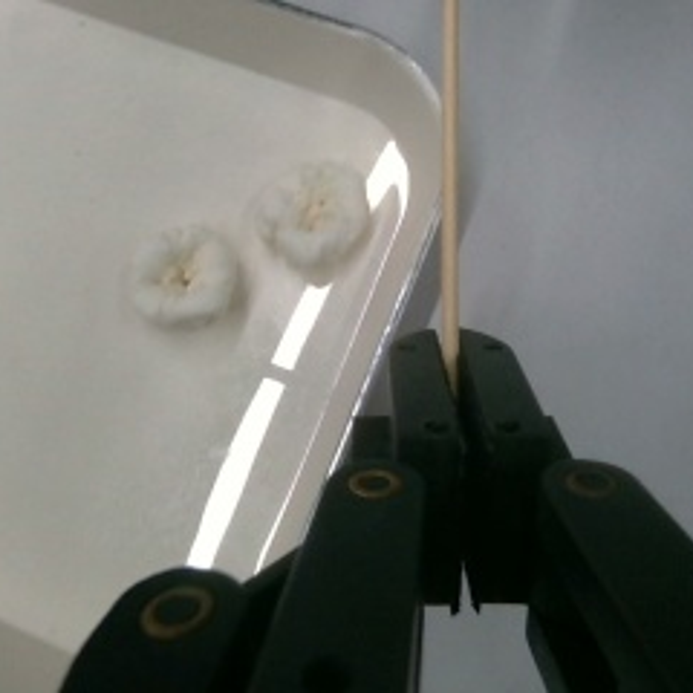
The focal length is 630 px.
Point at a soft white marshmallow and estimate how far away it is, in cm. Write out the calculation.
Pixel: (186, 264)
Edges: (131, 275), (238, 275)
Size in the image = 238 - 131 = 107 px
True size ≈ 2.2 cm
Depth = focal length * true size / size in the image = 630 * 2.2 / 107 = 13.0 cm
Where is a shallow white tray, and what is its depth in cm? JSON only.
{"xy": [88, 451], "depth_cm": 13.7}
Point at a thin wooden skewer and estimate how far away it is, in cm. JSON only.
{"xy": [449, 356], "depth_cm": 9.7}
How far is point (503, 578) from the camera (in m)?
0.077
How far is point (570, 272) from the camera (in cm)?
13.7
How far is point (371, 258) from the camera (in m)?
0.138
